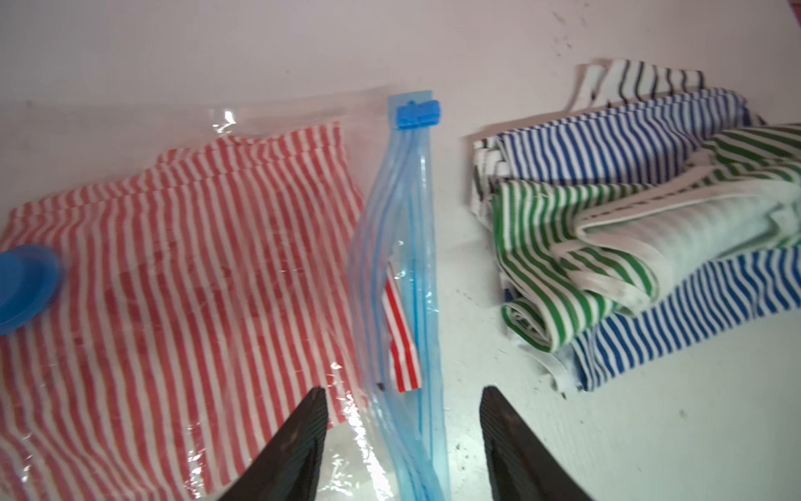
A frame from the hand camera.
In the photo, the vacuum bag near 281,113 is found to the left of the gripper.
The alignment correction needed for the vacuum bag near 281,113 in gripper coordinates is 10.0 centimeters left and 7.5 centimeters up.
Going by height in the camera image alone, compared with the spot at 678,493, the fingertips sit higher.
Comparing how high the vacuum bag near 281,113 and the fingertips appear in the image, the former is higher.
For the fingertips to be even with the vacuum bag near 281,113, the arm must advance 19.6 centimeters.
